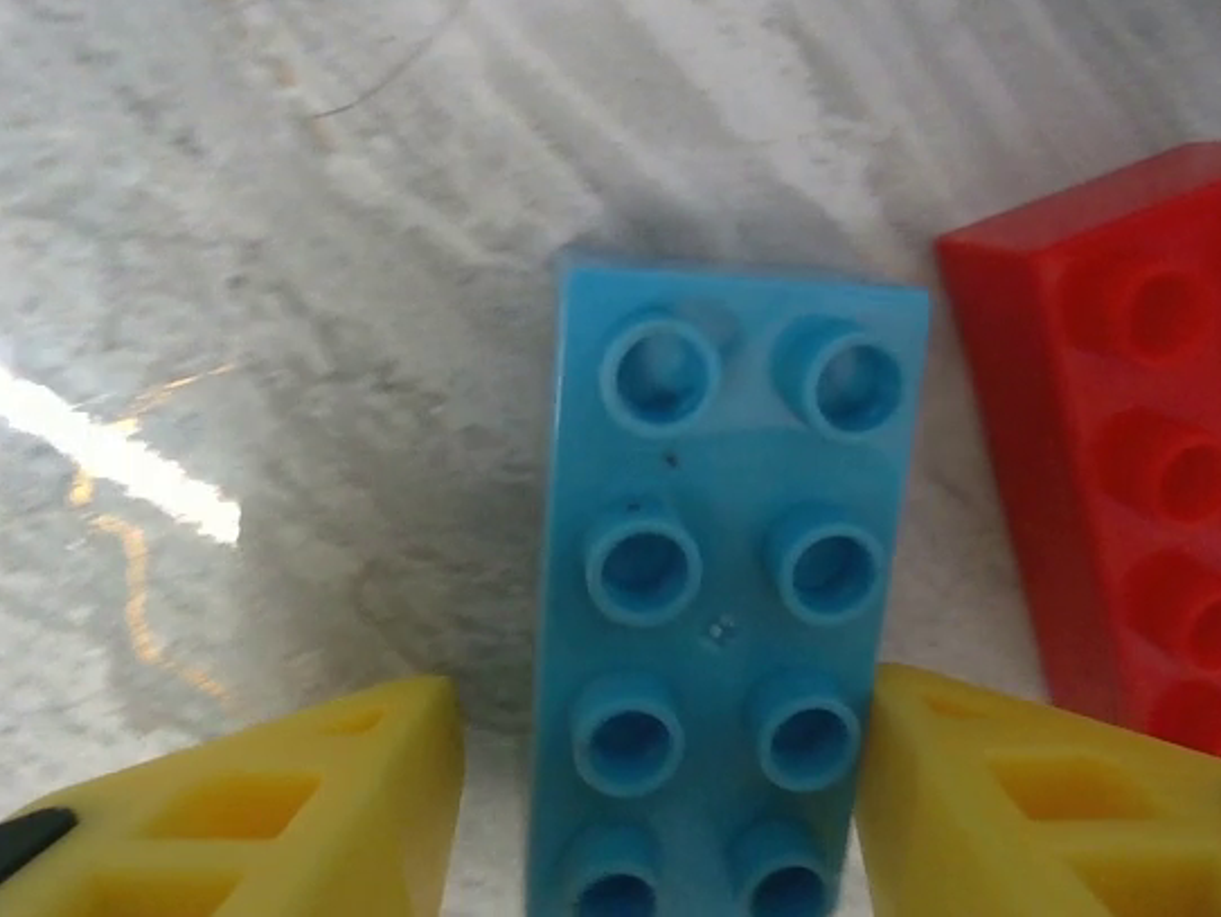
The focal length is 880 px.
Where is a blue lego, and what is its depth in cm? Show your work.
Pixel: (737, 408)
Edges: (541, 587), (880, 611)
Apparent size = sqrt((880 - 541)^2 + (611 - 587)^2) = 340 px
Actual size: about 3.1 cm
Distance from the camera = focal length * actual size / apparent size = 880 * 3.1 / 340 = 8.0 cm
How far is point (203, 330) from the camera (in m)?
0.084
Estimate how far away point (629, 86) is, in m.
0.086
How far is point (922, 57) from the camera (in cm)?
8.9
